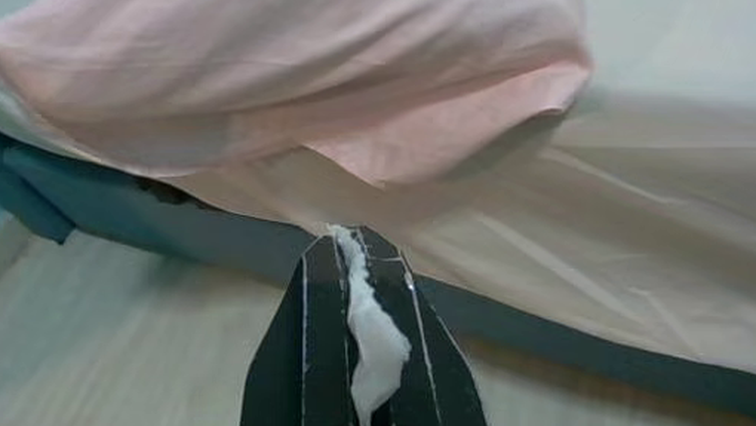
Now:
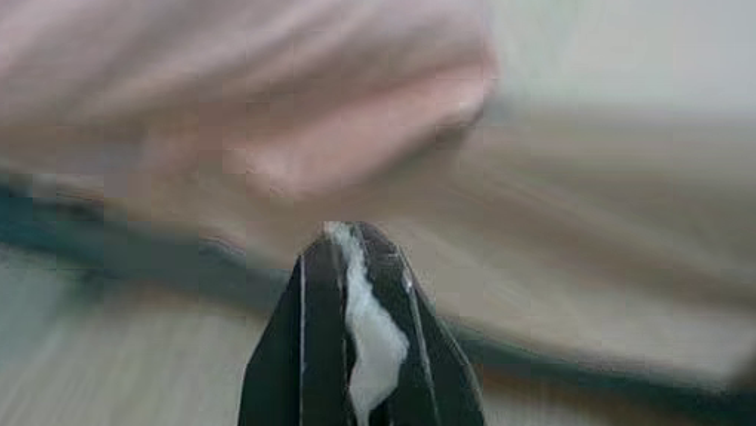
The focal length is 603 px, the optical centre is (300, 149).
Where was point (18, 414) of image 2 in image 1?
[104, 388]
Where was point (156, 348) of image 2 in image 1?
[232, 331]
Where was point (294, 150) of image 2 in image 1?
[377, 142]
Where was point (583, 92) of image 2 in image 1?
[681, 86]
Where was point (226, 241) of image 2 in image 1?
[305, 230]
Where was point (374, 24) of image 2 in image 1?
[463, 18]
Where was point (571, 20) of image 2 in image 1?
[668, 10]
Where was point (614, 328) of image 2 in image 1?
[709, 330]
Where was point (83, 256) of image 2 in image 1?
[164, 240]
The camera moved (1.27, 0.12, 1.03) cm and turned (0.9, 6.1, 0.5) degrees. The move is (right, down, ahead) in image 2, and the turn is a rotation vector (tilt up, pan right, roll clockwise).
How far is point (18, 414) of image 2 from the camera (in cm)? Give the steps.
In image 1: (104, 388)
Lens distortion: small
Without the rotation = (104, 388) rotated by (-0.9, -6.1, -0.5) degrees = (31, 411)
Parallax in x = 31 − 18 = 13 px
Pixels from centre = 31 − 300 = -269 px
Depth = (focal length × move right − pixels from centre × move ahead) ÷ parallax = (603 × 1.27 − (-269) × 1.03) ÷ 13 = (765.81 − (-277.07)) ÷ 13 = 1042.88 ÷ 13 = 80.2 cm
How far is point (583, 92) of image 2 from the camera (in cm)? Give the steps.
In image 1: (681, 86)
Lens distortion: small
Without the rotation = (681, 86) rotated by (-0.9, -6.1, -0.5) degrees = (596, 96)
Parallax in x = 596 − 583 = 13 px
Pixels from centre = 596 − 300 = 296 px
Depth = (focal length × move right − pixels from centre × move ahead) ÷ parallax = (603 × 1.27 − 296 × 1.03) ÷ 13 = (765.81 − 304.88) ÷ 13 = 460.93 ÷ 13 = 35.5 cm
